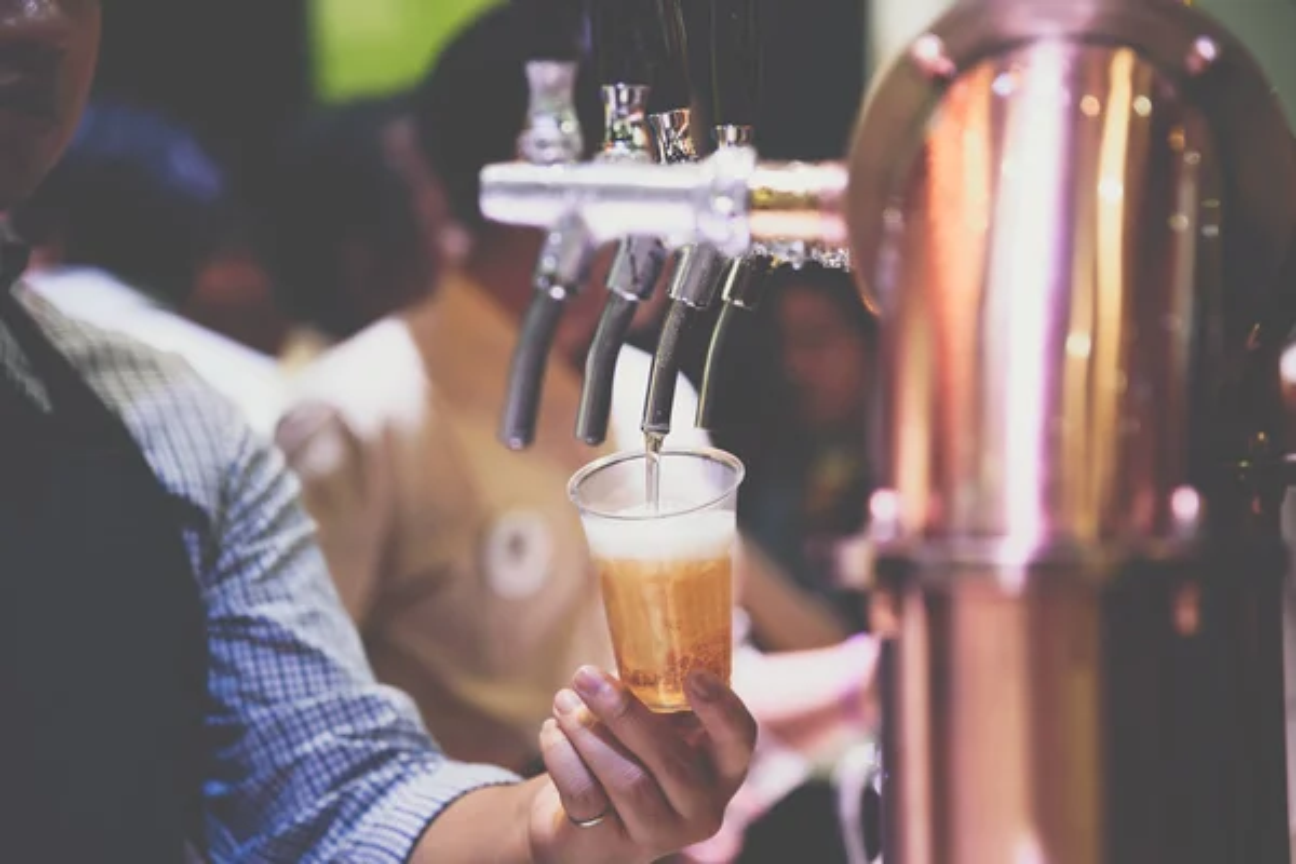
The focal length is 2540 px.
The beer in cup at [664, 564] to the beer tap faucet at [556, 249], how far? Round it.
26 cm

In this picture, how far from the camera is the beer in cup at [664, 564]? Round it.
120 cm

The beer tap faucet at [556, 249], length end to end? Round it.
15 cm

